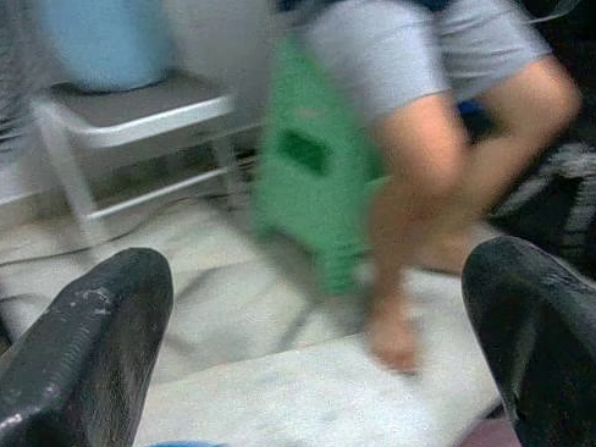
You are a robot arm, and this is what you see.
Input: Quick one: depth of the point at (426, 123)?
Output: Approximately 792 mm.
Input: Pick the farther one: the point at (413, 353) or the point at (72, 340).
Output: The point at (413, 353).
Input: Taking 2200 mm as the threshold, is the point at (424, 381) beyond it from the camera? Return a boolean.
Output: False
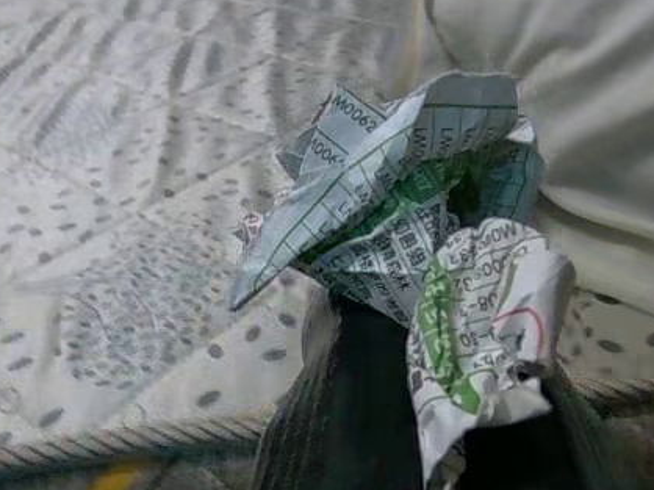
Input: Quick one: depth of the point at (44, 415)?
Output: Approximately 224 mm.
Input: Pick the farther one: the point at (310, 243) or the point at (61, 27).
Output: The point at (61, 27).
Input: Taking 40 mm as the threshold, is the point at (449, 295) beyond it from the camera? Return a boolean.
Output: True
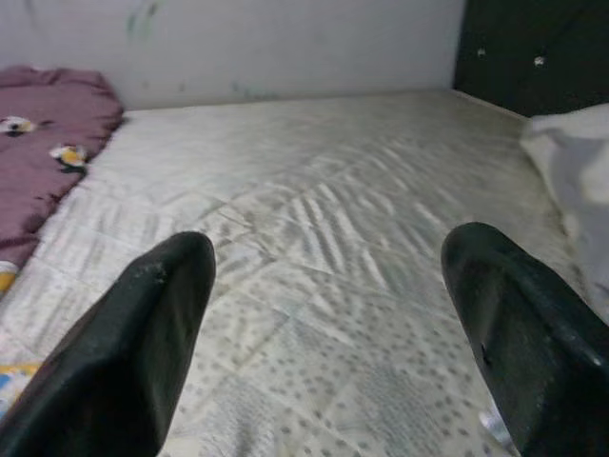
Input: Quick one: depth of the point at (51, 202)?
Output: Approximately 722 mm.
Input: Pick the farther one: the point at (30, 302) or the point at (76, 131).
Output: The point at (76, 131).
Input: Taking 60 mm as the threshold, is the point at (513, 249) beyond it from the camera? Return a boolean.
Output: True
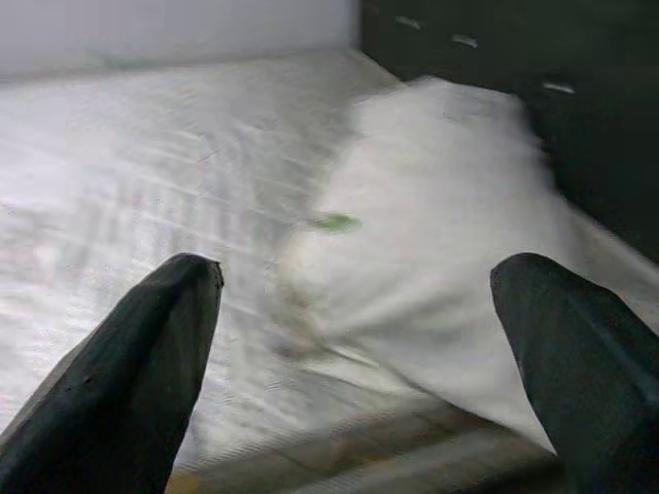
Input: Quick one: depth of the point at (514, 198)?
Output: Approximately 473 mm.
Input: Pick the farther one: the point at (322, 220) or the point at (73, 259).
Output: The point at (73, 259).
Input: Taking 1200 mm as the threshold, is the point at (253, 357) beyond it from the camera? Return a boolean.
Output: False
